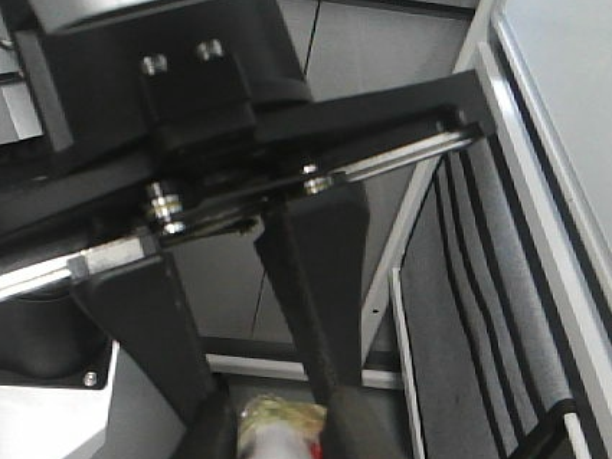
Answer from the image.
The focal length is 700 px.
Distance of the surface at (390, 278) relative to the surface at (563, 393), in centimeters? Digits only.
54.0
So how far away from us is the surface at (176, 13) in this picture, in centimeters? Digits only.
15.1
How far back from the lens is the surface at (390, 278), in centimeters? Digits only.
107.2
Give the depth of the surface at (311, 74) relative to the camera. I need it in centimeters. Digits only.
89.4
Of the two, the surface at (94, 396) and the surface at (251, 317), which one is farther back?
surface at (251, 317)
